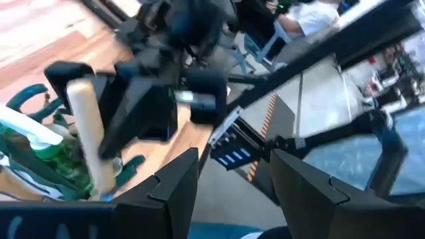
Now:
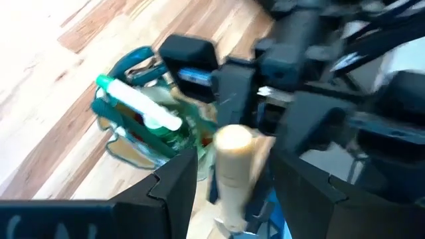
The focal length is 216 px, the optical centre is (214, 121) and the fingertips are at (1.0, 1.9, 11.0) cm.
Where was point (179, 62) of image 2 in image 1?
[63, 78]
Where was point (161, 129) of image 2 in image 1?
[48, 149]
